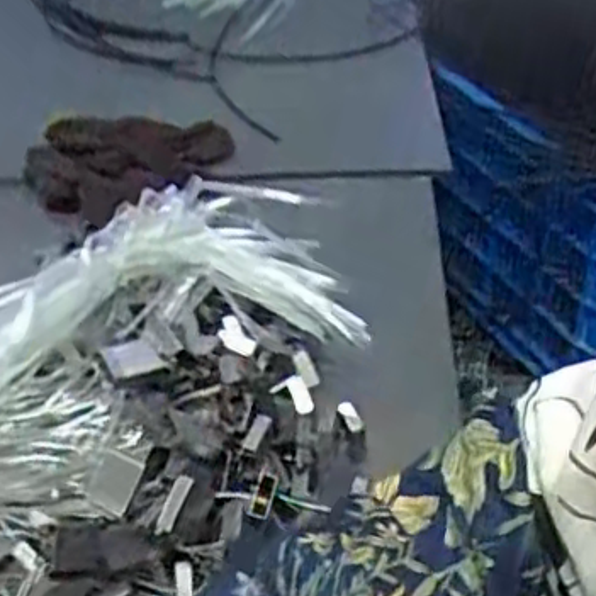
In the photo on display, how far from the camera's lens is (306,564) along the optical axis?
1.012 ft

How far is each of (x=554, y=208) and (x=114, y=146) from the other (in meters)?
0.45

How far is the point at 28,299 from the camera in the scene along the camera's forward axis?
2.243ft

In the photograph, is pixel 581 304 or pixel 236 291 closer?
pixel 236 291

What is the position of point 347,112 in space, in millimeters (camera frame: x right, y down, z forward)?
(58, -214, 1124)

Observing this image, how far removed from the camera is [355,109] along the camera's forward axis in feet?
3.65

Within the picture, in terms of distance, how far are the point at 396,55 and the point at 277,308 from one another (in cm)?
44.3

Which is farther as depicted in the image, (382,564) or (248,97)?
(248,97)

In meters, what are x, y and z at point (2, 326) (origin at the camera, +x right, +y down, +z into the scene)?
(-0.207, 0.021, 0.683)

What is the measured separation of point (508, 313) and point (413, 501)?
0.82 meters

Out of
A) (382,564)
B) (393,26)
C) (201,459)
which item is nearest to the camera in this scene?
(382,564)

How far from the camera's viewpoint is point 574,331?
1.07m

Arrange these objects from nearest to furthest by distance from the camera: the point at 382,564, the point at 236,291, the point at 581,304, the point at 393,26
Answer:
the point at 382,564
the point at 236,291
the point at 581,304
the point at 393,26

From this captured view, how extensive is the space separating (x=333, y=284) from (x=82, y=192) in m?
0.33

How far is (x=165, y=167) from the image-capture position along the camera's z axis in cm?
89.6

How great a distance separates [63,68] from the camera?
1256 millimetres

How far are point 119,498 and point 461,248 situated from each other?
0.72 meters

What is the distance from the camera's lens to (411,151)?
1133 millimetres

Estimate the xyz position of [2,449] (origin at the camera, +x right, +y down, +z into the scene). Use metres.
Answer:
(-0.184, 0.095, 0.602)

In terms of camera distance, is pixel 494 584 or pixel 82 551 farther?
pixel 82 551

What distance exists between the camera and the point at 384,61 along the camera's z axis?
3.306 feet

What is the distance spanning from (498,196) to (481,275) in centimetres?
12.7

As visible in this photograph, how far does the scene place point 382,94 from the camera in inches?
41.75
